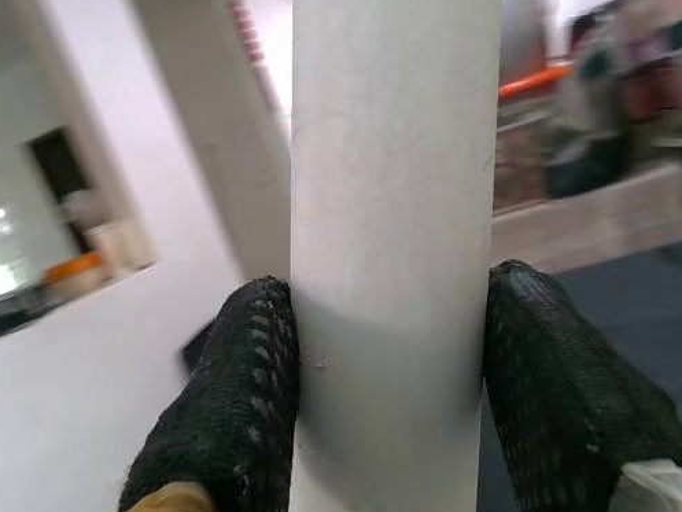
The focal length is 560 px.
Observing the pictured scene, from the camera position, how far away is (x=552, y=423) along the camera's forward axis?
0.064 meters

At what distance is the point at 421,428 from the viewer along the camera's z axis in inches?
3.28

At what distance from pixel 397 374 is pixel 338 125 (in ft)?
0.120

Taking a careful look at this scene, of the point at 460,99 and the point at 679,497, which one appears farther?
the point at 460,99

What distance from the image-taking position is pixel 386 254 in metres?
0.078

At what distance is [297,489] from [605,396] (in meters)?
0.053

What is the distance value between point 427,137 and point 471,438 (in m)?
0.050

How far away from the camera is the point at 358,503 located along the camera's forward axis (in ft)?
0.283

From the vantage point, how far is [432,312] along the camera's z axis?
8.0cm

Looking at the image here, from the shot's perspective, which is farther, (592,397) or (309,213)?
(309,213)

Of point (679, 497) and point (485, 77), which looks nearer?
point (679, 497)

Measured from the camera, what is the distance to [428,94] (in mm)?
77

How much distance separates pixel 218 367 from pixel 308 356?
2.0 centimetres

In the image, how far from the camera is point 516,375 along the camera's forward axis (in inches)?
2.98

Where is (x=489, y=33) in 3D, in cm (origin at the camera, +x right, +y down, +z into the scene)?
(2.2, -3.2, 8.1)

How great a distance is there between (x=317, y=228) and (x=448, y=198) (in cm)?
2.0

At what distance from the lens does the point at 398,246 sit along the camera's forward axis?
0.255ft

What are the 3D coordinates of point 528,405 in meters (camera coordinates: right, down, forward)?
(0.024, 0.019, 0.071)

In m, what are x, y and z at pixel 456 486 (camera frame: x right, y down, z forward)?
(0.019, 0.039, 0.092)

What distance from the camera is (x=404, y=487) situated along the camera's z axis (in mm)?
86
